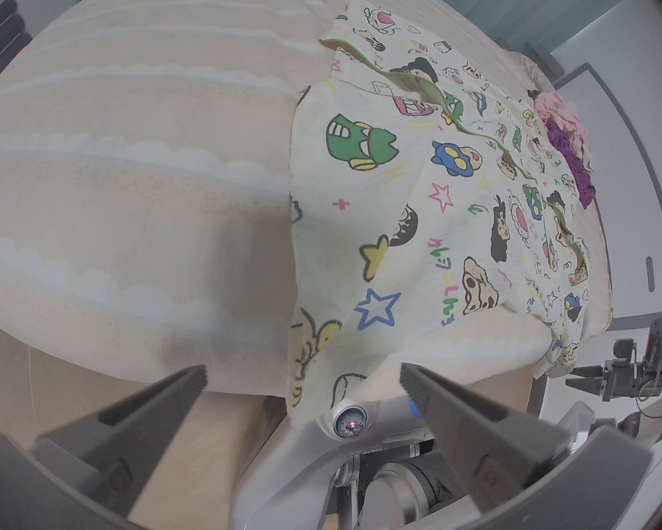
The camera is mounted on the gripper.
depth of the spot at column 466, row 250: 15.2 centimeters
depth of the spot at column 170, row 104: 9.3 centimeters
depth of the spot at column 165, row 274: 8.4 centimeters
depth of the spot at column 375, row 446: 29.5 centimeters
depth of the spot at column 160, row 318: 8.1 centimeters
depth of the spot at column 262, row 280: 10.1 centimeters
